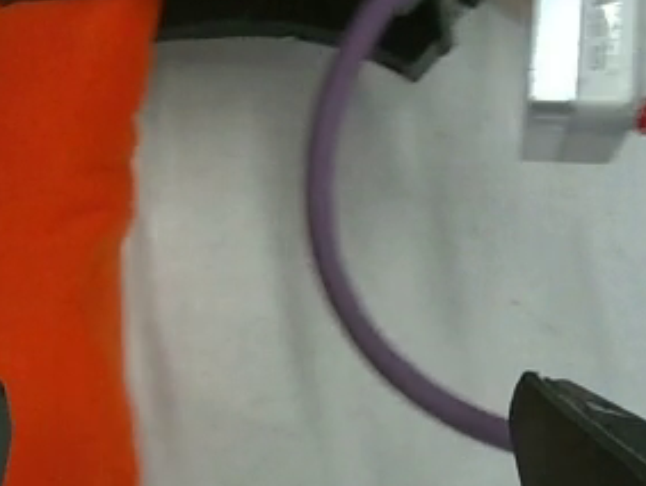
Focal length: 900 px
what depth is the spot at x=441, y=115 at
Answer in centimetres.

34.5 cm

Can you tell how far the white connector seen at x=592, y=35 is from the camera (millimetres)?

200 mm

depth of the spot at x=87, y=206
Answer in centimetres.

24.8 cm

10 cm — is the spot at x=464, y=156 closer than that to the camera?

no

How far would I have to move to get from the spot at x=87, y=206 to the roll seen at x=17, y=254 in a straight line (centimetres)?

2.5 cm

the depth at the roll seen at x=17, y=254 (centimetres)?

23.3 cm

